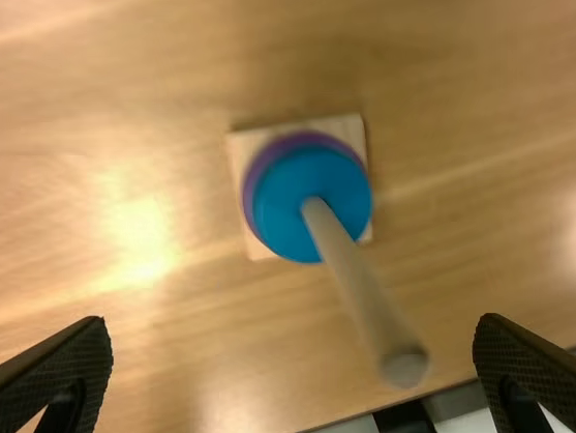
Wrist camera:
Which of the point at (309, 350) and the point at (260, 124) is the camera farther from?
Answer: The point at (309, 350)
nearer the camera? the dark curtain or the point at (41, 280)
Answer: No dark curtain in this image
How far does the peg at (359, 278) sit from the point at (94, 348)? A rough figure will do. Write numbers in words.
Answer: Eighty-four millimetres
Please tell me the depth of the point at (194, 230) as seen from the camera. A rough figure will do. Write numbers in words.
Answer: Two hundred seventy-six millimetres
